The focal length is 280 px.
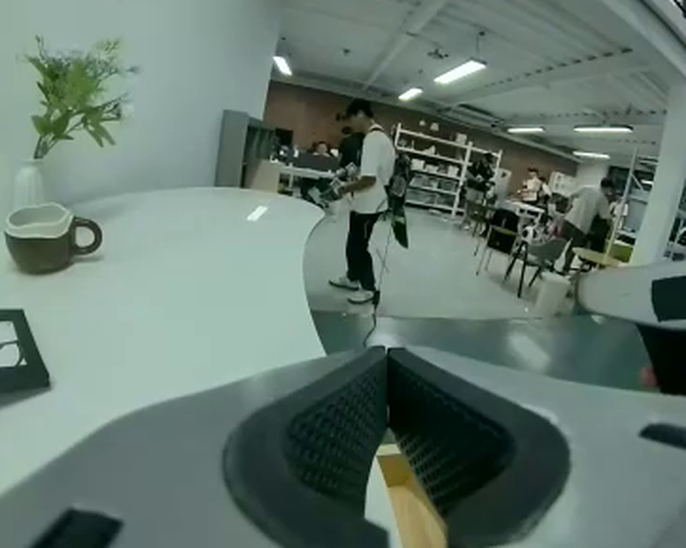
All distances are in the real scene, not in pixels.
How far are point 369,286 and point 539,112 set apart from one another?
4.450 m

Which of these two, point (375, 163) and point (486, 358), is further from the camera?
point (375, 163)

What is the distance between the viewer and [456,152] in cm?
420.7

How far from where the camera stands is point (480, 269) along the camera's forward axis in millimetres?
3356

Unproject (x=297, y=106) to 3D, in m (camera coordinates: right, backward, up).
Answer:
(-0.840, -4.290, 2.786)

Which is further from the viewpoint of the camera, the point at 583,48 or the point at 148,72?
the point at 583,48

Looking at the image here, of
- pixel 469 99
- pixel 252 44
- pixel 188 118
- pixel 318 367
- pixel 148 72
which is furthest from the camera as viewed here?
pixel 469 99

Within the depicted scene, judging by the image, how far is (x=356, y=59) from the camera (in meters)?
3.755

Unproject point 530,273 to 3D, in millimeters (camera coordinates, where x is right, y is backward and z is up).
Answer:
(2426, -3303, -76)

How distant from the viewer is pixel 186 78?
80.4 cm

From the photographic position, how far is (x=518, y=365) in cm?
148.0

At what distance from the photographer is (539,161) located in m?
4.065

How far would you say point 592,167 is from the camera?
370.7cm

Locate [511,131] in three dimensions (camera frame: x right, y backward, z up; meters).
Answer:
(2.853, -3.909, 2.346)

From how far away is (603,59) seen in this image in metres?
1.679

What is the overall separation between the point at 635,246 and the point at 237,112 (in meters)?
3.529

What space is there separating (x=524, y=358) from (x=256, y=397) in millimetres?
1907

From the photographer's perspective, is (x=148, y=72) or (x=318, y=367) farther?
(x=148, y=72)

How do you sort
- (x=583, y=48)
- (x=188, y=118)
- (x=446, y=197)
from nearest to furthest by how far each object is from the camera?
(x=188, y=118)
(x=583, y=48)
(x=446, y=197)

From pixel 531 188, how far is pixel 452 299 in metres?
2.803

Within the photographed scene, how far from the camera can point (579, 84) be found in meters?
2.441

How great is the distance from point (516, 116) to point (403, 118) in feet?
6.890

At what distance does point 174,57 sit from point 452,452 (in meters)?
1.101
